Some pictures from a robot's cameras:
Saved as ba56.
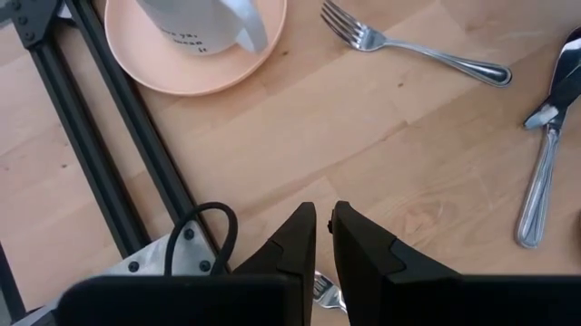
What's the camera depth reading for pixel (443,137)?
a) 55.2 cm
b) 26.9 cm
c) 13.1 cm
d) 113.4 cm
b
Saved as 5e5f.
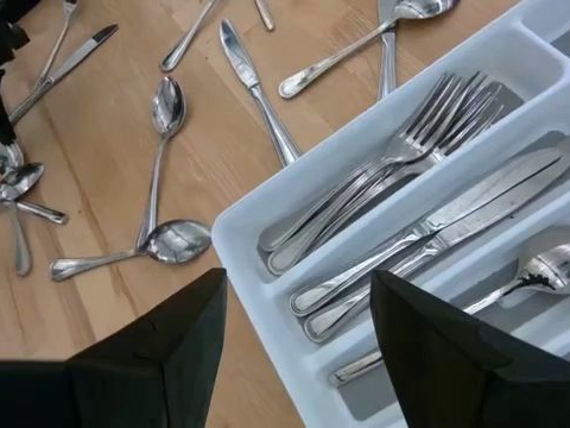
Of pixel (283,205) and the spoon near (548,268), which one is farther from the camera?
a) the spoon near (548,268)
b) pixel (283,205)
b
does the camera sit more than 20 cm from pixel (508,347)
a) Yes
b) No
b
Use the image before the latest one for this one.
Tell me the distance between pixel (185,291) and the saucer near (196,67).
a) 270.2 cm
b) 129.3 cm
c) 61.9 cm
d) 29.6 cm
d
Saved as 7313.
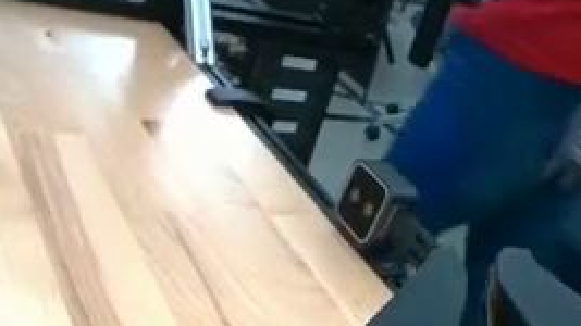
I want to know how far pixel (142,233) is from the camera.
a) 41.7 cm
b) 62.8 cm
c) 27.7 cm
a
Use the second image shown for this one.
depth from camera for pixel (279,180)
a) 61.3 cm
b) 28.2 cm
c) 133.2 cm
b
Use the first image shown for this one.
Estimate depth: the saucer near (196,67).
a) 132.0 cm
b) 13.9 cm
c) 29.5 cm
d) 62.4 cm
c
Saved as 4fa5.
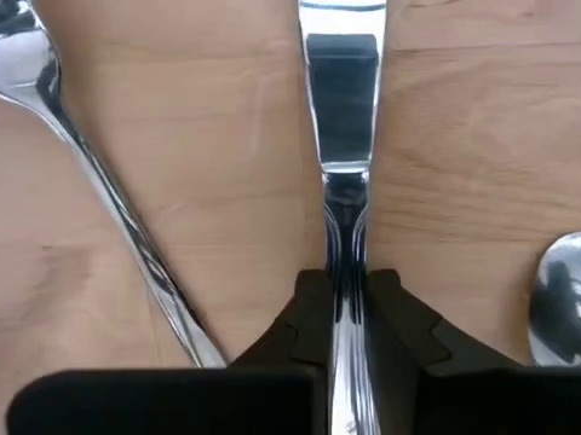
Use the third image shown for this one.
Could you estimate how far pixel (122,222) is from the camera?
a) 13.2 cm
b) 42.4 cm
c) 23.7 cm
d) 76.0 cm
b
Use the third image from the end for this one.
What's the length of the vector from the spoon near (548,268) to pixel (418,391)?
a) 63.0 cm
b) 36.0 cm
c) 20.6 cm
c
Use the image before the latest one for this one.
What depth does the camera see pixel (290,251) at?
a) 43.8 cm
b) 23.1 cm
a
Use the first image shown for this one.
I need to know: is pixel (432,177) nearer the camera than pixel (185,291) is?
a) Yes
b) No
b
